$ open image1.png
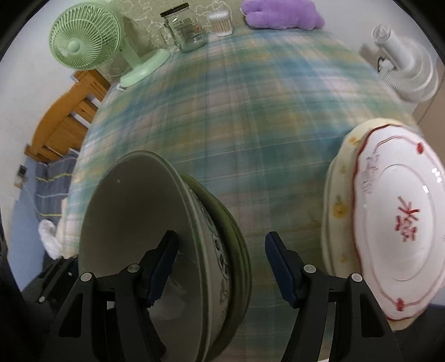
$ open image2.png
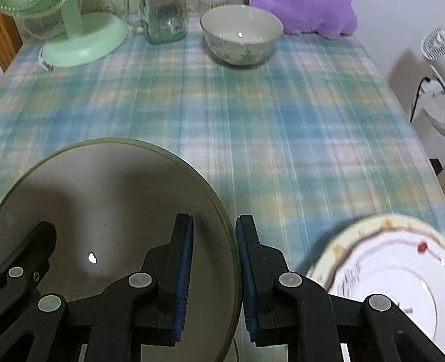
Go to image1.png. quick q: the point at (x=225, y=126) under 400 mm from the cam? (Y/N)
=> Y
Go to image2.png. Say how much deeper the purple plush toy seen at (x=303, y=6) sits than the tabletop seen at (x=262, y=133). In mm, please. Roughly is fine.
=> 87 mm
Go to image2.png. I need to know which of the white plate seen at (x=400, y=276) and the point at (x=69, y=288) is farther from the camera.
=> The white plate seen at (x=400, y=276)
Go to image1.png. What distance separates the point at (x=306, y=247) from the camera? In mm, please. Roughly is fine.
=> 136 mm
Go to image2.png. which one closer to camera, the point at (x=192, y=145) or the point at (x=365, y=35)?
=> The point at (x=192, y=145)
